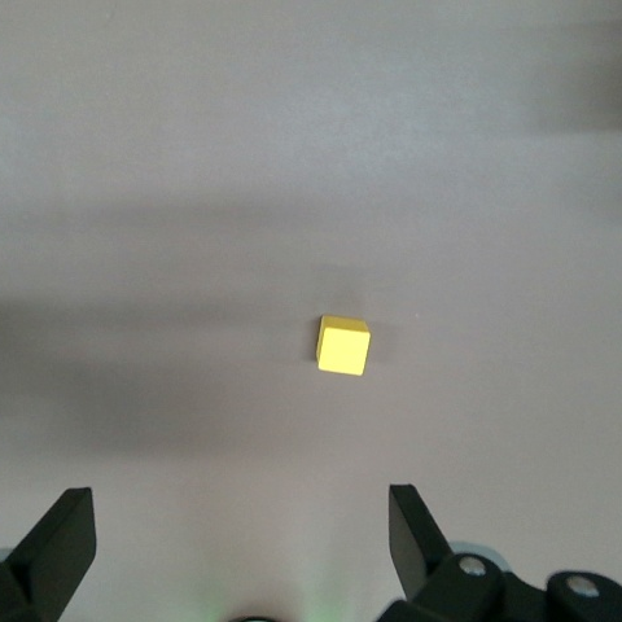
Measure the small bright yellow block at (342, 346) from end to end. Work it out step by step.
True size ≈ 6.3 cm
Edges: (339, 373), (347, 317)
Size in pixels = √((347 − 339)² + (373 − 317)²) = 57 px
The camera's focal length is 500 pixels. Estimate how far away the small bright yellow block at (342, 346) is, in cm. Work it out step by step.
Depth = focal length × true size ÷ size in pixels = 500 × 6.3 ÷ 57 = 55.3 cm
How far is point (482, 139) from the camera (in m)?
0.519
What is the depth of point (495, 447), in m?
0.622
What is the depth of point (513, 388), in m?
0.599
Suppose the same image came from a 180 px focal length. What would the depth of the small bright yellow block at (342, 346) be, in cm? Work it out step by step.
Depth = focal length × true size ÷ size in pixels = 180 × 6.3 ÷ 57 = 19.9 cm
